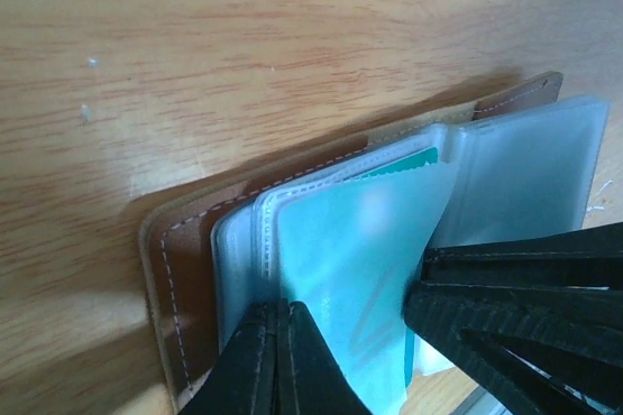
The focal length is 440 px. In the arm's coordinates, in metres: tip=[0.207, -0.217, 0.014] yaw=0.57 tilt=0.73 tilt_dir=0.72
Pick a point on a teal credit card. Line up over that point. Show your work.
Teal credit card: pixel (353, 238)
Spot straight below the gripper: (253, 307)
Gap right in the image ~ 0.022 m
Gap up in the image ~ 0.014 m
Image right, in the arm's axes = (cos(yaw), sin(yaw)) = (cos(0.57), sin(0.57)) = (0.842, 0.540)
Image up, in the arm's axes = (-sin(yaw), cos(yaw)) = (-0.540, 0.842)
Move = gap right * image right + gap up * image up = 0.022 * (0.842, 0.540) + 0.014 * (-0.540, 0.842) = (0.011, 0.024) m
Target = tip + move = (0.207, -0.217) + (0.011, 0.024) = (0.218, -0.193) m
Distance to move = sqrt(0.011**2 + 0.024**2) = 0.026 m
Lined up before the move (within 0.02 m)? 0.026 >= 0.02, so no
